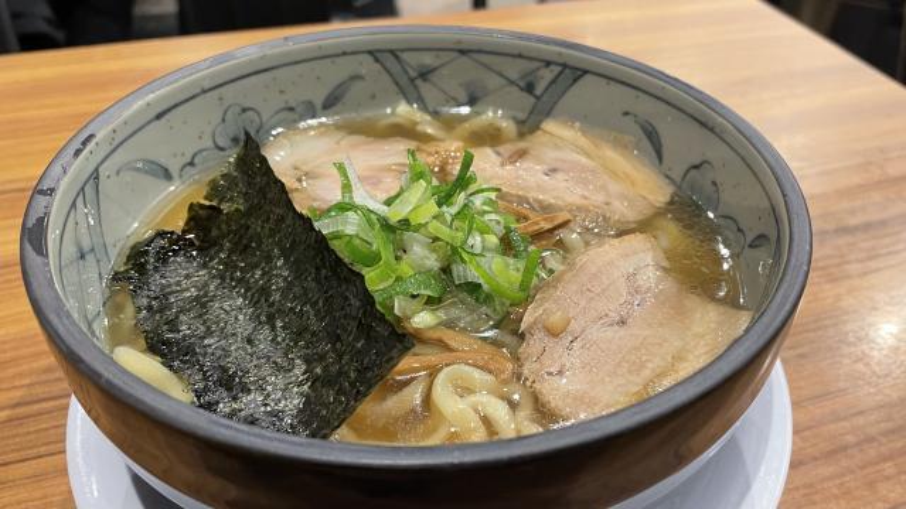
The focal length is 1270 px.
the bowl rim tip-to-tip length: 175 millimetres
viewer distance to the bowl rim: 274 millimetres
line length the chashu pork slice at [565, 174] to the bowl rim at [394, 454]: 192 millimetres
